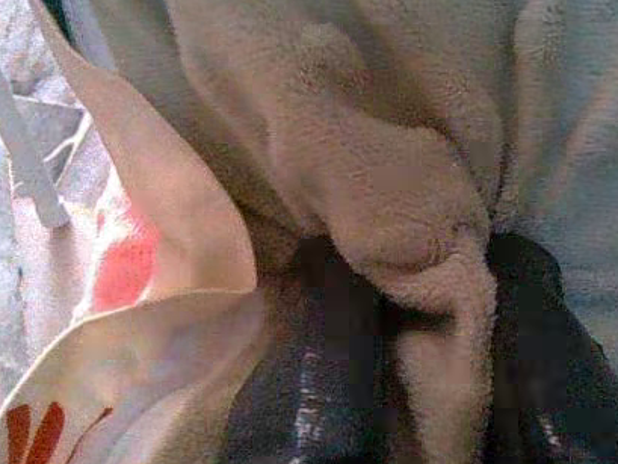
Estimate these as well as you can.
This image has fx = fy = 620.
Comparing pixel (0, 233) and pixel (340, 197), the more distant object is pixel (0, 233).
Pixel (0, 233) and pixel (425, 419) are 23.7 inches apart.
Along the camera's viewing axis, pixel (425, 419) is 2.5 inches out.
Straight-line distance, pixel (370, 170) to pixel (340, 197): 0.2 inches.
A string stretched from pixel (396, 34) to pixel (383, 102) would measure 0.3 inches.
